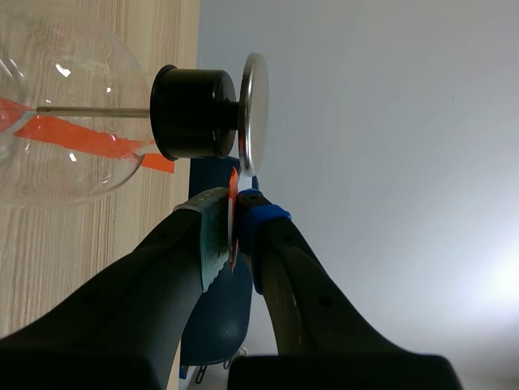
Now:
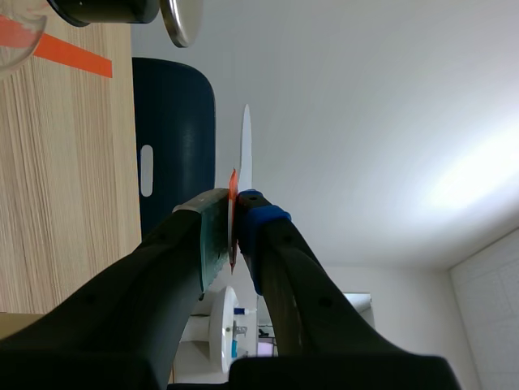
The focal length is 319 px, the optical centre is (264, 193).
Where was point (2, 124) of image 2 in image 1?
[88, 221]
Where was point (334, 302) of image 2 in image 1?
on the gripper
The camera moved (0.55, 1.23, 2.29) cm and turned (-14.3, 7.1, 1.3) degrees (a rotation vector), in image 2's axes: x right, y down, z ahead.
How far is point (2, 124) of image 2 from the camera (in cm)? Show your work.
Match in image 1: (88, 221)
Lens distortion: too large to triangulate
Estimated depth ≈ 23.1 cm
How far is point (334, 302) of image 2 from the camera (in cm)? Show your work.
Match in image 1: it moves with the camera, so can't triangulate
Estimated depth ≈ 6.6 cm
